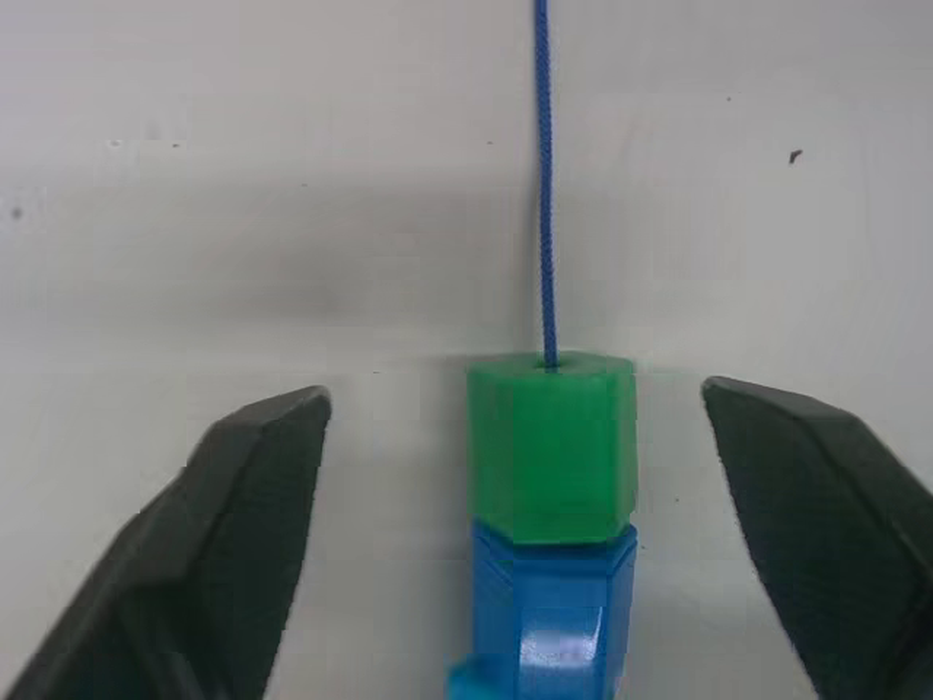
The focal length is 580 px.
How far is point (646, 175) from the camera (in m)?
0.113
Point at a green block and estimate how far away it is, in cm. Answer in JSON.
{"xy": [556, 444], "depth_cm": 9.6}
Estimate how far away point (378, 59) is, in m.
0.110
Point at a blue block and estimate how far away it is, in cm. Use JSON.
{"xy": [551, 605], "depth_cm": 9.7}
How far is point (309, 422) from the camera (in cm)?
9.3
